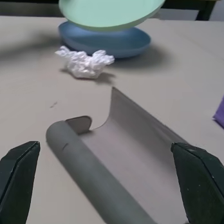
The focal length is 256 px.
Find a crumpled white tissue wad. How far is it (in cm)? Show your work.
Location: (83, 61)
Opposite edges: (82, 78), (85, 52)
Span in pixels = sqrt((85 - 82)**2 + (78 - 52)**2) = 26 px
Physical span ~ 4.0 cm
Depth = focal length * physical span / span in pixels = 256 * 4.0 / 26 = 39.4 cm
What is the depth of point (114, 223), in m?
0.201
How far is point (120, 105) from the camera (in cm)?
28.6
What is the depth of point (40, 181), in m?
0.234
